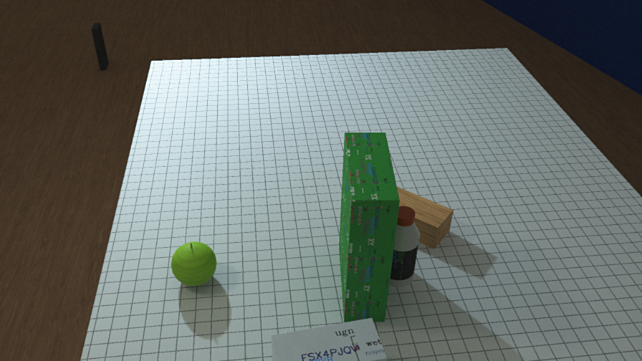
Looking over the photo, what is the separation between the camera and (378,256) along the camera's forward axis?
76.0 centimetres

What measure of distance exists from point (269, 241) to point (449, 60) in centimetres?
81.3

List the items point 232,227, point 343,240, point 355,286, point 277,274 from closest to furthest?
point 355,286
point 343,240
point 277,274
point 232,227

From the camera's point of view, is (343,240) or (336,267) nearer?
(343,240)

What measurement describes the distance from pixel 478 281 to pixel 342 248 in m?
0.217

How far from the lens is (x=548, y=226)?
3.312 feet

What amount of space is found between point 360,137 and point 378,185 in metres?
0.109

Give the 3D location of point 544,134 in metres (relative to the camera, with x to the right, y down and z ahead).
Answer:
(0.471, -0.097, 1.250)

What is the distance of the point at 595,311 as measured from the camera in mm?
860

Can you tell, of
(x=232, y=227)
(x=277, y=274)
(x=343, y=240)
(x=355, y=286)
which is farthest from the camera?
(x=232, y=227)

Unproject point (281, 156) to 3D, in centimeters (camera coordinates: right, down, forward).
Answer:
(-7.8, -4.7, 116.5)

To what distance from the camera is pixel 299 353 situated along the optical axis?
2.306ft

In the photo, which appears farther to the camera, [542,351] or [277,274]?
[277,274]

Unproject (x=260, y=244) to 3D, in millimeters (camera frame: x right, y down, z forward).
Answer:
(-98, 104, 961)

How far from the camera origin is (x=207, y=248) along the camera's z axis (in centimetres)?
87.2

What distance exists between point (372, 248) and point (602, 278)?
409 millimetres

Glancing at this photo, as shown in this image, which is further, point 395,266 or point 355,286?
point 395,266

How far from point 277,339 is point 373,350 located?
0.117 metres

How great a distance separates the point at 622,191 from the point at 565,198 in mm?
115

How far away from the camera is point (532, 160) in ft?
3.842

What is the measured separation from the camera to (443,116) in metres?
1.302

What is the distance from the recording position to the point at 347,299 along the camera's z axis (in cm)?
80.6

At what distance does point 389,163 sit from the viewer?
76.7cm
